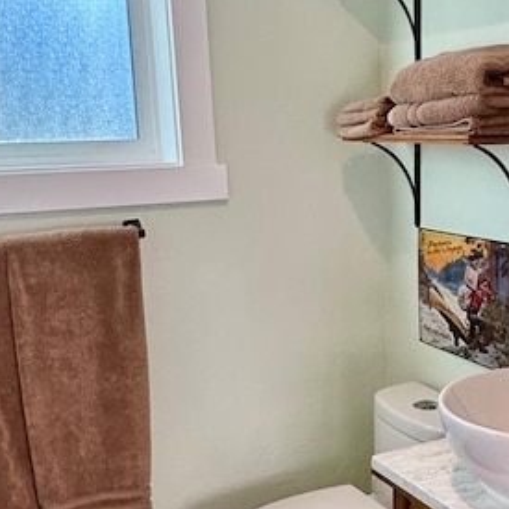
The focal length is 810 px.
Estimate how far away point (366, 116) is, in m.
2.06
